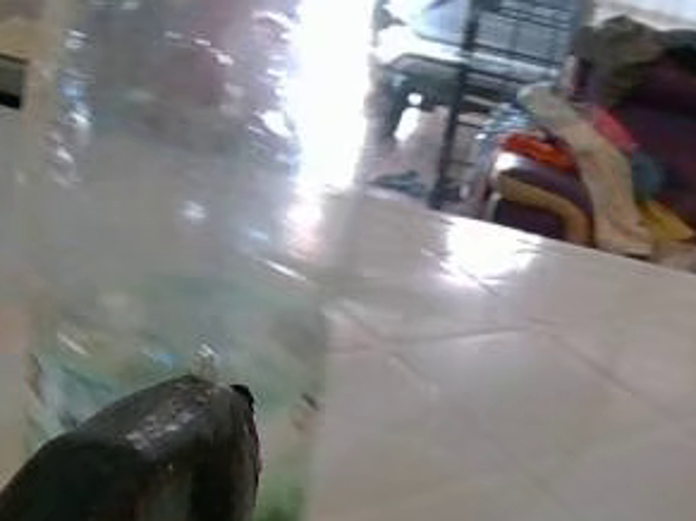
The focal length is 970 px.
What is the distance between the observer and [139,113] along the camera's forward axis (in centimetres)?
16.1

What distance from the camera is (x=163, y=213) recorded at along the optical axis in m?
0.16

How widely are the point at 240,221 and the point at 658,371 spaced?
15.73 inches

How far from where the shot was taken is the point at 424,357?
18.40 inches

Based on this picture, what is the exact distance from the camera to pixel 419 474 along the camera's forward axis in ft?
1.16

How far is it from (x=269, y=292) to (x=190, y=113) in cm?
3.2

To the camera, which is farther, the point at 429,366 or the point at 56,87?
the point at 429,366

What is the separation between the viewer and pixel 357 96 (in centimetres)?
17.3

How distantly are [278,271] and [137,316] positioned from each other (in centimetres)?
2.4

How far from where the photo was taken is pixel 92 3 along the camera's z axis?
0.530ft

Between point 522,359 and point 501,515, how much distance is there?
0.16 meters

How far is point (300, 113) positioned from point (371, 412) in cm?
24.9

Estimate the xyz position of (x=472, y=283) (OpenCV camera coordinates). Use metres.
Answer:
(0.078, 0.014, 0.600)

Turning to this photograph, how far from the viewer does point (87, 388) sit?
0.17m

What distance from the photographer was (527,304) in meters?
0.58

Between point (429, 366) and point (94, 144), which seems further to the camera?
point (429, 366)

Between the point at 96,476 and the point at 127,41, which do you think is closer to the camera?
the point at 96,476

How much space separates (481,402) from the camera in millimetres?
426

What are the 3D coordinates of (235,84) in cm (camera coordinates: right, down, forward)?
(-1.7, -2.8, 16.0)

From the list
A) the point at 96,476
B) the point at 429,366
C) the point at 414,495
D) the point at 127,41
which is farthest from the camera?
the point at 429,366

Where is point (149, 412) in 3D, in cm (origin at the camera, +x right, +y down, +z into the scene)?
(-1.6, 1.3, 8.3)

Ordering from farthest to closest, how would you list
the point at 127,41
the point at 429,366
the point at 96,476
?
1. the point at 429,366
2. the point at 127,41
3. the point at 96,476

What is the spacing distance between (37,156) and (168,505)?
107 millimetres
